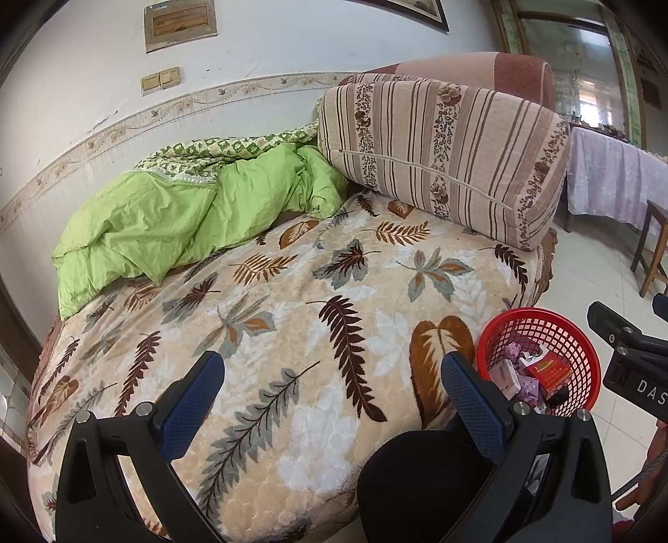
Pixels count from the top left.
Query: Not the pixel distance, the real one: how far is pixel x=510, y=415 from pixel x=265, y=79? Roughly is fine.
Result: about 129 centimetres
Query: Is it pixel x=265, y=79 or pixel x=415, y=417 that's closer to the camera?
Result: pixel x=415, y=417
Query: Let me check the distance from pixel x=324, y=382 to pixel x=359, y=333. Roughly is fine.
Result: about 9 centimetres
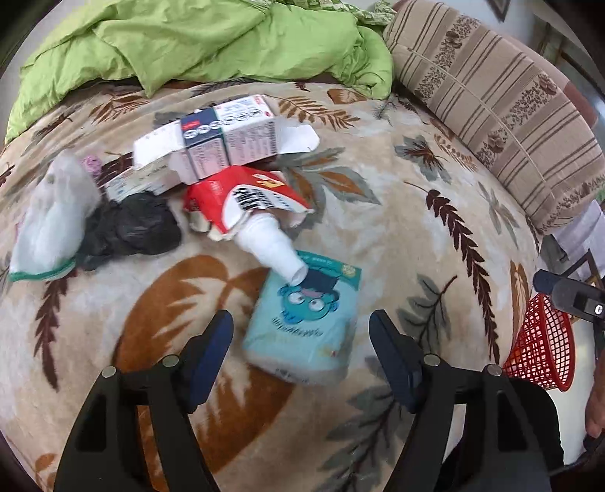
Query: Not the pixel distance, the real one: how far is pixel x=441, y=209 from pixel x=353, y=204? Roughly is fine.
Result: about 13 centimetres
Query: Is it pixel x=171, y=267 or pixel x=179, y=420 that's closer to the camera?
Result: pixel x=179, y=420
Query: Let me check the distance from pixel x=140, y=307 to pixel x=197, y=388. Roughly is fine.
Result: about 8 centimetres
